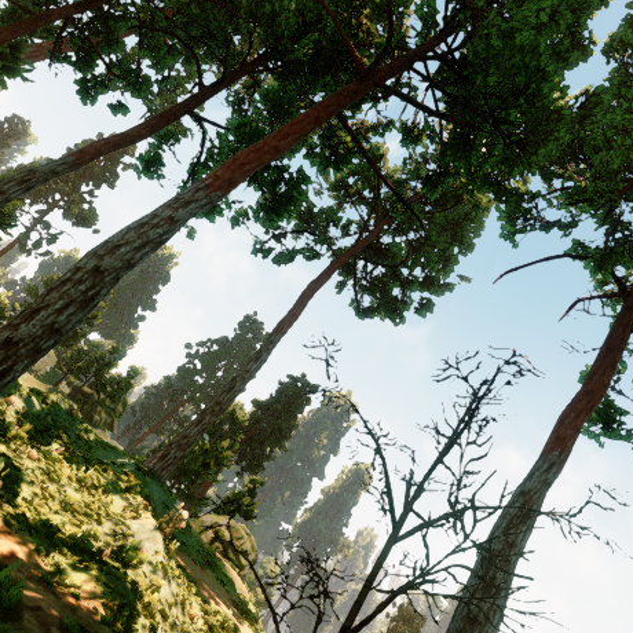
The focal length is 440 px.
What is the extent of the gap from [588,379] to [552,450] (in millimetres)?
2753

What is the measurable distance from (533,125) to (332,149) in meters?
5.73

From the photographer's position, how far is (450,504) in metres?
5.29

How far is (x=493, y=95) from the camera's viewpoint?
12.6m

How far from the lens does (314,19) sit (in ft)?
50.9

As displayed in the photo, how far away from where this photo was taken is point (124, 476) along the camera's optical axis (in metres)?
14.3

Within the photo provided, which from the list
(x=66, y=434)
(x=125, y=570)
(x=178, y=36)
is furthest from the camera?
(x=178, y=36)

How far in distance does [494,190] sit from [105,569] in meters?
14.5

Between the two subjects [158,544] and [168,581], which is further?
[158,544]

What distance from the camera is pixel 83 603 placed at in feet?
25.4

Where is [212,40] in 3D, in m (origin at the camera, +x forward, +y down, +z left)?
(18.46, -11.89, 4.48)

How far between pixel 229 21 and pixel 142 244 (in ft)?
60.9

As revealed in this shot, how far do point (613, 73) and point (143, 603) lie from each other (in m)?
22.7

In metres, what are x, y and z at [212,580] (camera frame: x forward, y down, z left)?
(14.76, 8.65, 3.44)

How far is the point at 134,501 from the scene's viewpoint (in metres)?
13.2

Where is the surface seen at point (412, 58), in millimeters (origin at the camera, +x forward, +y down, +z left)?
(13793, -8233, -3032)

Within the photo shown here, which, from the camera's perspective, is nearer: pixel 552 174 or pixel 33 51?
pixel 552 174

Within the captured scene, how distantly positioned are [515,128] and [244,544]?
24640 mm

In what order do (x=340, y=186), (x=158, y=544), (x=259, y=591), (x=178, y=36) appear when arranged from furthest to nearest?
(x=259, y=591) → (x=340, y=186) → (x=178, y=36) → (x=158, y=544)

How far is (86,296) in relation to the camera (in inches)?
300

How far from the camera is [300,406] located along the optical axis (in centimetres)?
5701

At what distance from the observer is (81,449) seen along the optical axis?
1511cm

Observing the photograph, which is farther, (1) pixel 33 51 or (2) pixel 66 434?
(1) pixel 33 51
